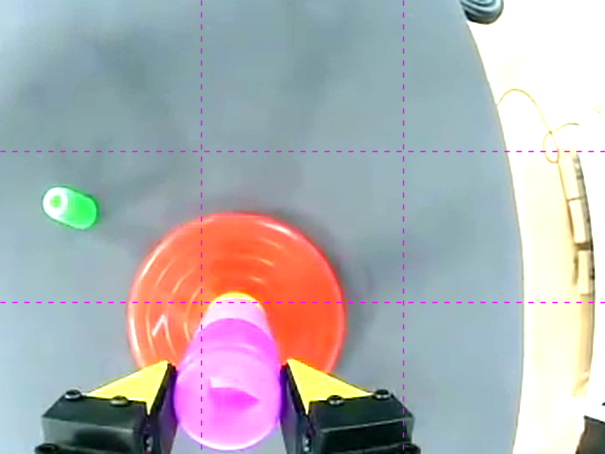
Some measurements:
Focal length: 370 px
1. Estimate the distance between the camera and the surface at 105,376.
264 millimeters
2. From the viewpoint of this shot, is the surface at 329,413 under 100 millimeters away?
yes
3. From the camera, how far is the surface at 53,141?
282 millimeters
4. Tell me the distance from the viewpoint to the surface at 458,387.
307 millimeters
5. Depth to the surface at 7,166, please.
272 millimeters
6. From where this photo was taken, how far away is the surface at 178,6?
316 millimeters
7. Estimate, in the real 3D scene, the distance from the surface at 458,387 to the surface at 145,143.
367 millimeters
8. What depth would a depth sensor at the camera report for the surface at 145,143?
295 millimeters
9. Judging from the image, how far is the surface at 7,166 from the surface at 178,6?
240 millimeters
